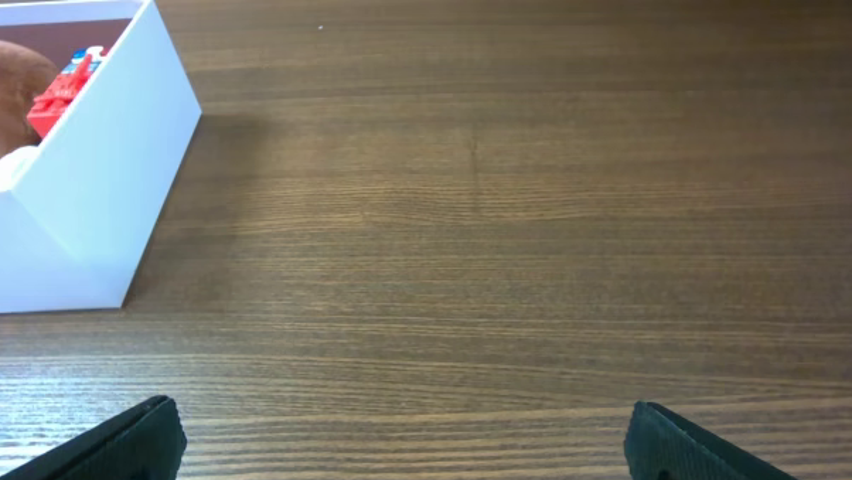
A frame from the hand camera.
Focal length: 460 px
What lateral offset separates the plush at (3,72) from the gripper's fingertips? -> 24.7cm left
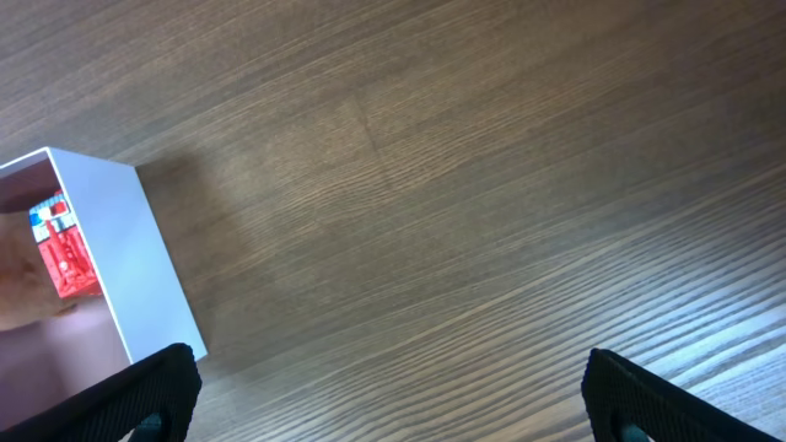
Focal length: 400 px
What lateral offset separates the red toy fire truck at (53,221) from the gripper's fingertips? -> 25.7cm left
